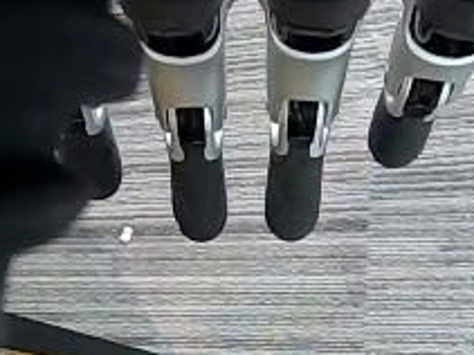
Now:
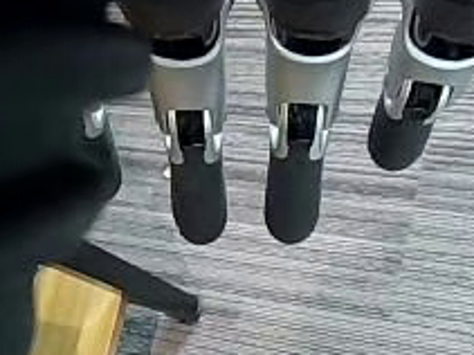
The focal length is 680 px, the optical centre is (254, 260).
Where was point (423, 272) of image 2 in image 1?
[388, 300]
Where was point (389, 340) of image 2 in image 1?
out of view
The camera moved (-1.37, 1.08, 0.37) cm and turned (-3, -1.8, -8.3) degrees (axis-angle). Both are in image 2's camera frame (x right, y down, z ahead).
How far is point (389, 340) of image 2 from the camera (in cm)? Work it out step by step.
Match in image 1: out of view, so can't triangulate
Depth by eye ~ 57.7 cm
